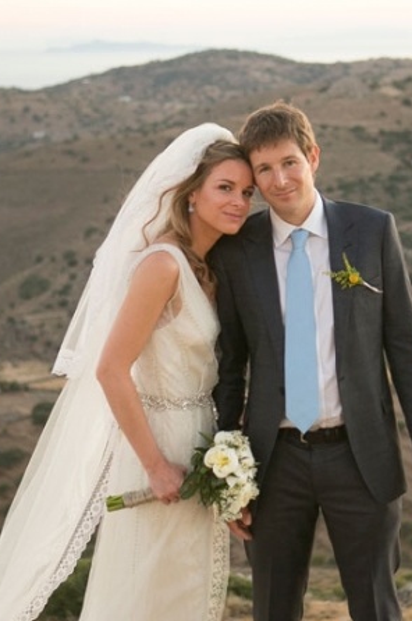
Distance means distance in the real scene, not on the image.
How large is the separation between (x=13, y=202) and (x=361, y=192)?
2050 cm

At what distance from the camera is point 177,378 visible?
3707 mm

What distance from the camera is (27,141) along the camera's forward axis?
76.9 metres

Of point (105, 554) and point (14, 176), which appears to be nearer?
point (105, 554)

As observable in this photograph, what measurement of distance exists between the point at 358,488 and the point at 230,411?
542 mm

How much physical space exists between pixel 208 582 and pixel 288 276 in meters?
1.18

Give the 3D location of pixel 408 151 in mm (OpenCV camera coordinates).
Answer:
(10380, -8165, 51925)

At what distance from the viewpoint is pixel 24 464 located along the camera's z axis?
76.5 feet

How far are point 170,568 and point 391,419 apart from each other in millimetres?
967

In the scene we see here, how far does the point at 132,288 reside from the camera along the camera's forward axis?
352 cm

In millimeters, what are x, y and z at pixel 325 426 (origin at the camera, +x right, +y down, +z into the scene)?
(416, 404, 3587)

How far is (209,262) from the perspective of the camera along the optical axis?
12.3 feet

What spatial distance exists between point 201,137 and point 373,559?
162cm

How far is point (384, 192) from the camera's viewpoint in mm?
46476

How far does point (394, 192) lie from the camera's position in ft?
153

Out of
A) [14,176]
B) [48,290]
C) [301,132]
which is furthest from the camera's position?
[14,176]

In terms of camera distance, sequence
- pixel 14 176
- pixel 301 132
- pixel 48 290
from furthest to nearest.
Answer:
pixel 14 176, pixel 48 290, pixel 301 132

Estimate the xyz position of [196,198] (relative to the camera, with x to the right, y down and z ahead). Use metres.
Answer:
(-0.03, -0.40, 3.63)

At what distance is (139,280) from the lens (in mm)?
3516

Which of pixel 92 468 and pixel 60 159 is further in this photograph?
pixel 60 159

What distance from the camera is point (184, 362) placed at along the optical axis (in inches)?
146

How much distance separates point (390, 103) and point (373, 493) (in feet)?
190

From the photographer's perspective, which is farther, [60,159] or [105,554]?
[60,159]
